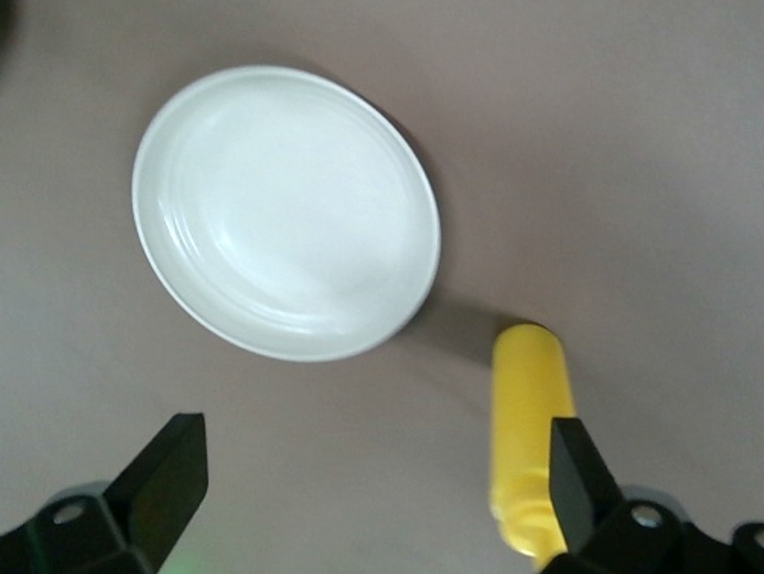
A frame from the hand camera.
Moving the white plate at pixel (288, 215) toward the yellow squeeze bottle: up or down, as seen in the picture?
Options: up | down
Answer: down
To line up with the gripper, should the yellow squeeze bottle travel right or left across the picture?
Options: right | left
Answer: left
Is the robot hand farther right than the white plate at pixel (288, 215)?
Options: No | Yes
Answer: Yes
